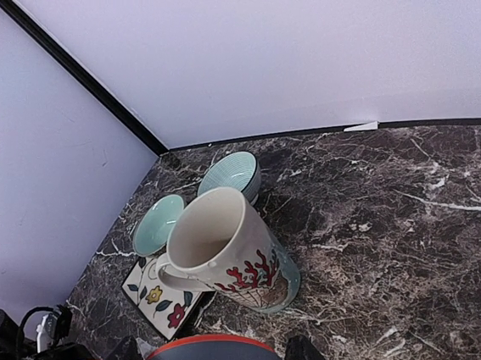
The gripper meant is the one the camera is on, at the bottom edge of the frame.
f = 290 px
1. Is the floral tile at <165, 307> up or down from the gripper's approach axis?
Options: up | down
down
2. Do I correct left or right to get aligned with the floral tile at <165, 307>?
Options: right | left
left
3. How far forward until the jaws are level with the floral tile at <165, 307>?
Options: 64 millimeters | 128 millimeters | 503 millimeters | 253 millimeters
253 millimeters
